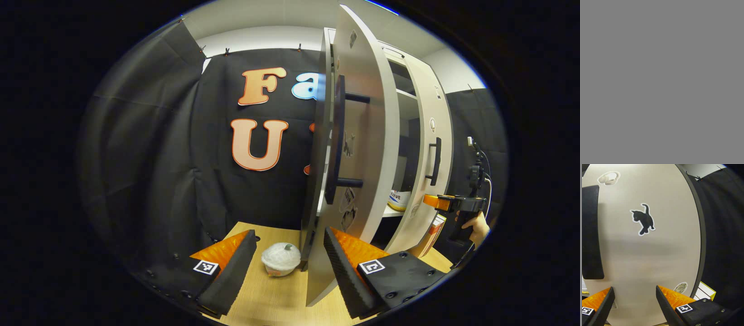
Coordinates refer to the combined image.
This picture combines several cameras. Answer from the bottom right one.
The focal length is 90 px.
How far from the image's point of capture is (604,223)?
11.0 centimetres

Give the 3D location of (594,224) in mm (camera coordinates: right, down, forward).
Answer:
(-78, -29, 80)

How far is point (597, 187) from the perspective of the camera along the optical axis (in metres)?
0.07

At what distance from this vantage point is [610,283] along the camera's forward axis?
122 millimetres

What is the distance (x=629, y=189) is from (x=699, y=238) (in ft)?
0.59

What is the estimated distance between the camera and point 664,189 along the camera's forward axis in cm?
14.8

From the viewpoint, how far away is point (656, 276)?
157 mm

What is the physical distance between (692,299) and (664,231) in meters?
0.13

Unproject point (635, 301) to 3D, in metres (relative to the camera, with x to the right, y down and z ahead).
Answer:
(-0.046, 0.135, 0.147)

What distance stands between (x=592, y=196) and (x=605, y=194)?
4.4 cm

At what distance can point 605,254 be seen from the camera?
0.12 metres

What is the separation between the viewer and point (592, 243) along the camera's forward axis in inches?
3.21

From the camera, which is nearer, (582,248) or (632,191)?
(582,248)

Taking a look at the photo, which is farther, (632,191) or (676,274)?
(676,274)

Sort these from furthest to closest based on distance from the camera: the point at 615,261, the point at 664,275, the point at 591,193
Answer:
the point at 664,275 → the point at 615,261 → the point at 591,193

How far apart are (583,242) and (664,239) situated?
4.88 inches

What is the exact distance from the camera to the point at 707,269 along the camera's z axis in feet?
2.07
